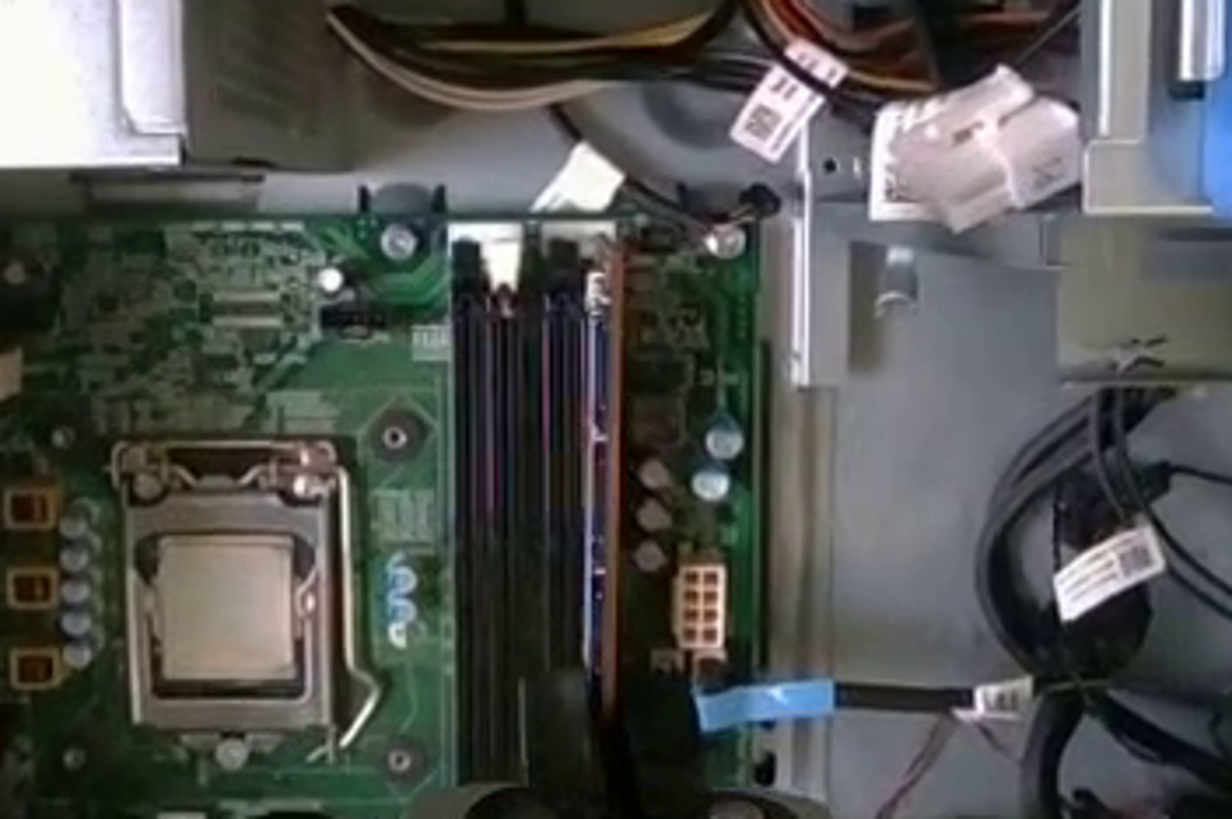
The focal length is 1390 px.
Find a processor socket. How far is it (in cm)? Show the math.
Pixel: (232, 526)
Endpoints: (229, 442), (243, 733)
Apparent size = √((243 - 229)² + (733 - 442)²) = 291 px
Actual size ≈ 6.6 cm
Depth = focal length × actual size / apparent size = 1390 × 6.6 / 291 = 31.5 cm
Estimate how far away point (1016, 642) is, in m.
0.321
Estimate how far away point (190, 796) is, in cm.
31.9
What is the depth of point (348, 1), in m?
0.291
